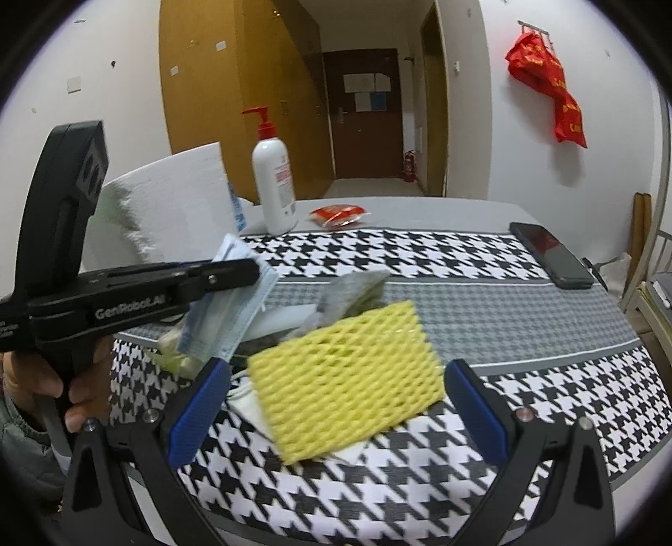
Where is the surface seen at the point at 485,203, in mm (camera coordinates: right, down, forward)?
(302, -166, 441)

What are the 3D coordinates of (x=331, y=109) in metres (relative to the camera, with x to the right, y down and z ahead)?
(-0.078, -2.541, 3.087)

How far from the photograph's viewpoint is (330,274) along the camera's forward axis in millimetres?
285

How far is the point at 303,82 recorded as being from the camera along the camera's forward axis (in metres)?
1.99

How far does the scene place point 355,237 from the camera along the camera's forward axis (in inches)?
13.82

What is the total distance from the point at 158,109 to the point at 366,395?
186.3 centimetres

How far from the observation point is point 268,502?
0.10m

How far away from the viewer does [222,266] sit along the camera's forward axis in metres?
0.15

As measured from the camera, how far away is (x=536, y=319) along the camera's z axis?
19.2 cm

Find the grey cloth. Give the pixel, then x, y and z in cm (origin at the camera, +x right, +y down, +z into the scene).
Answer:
(357, 289), at (1.3, 0.2, 16.5)

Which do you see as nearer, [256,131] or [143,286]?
[143,286]

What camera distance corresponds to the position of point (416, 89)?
241.0cm

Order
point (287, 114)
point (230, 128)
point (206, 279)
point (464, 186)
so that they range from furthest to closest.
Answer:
point (287, 114), point (464, 186), point (230, 128), point (206, 279)

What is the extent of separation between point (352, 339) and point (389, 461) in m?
0.08

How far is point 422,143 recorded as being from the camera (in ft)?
8.47

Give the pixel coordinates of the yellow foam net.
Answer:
(348,378)

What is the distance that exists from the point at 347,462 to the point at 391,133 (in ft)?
12.79

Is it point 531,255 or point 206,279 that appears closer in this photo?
point 206,279

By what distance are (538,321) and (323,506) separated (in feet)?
0.77
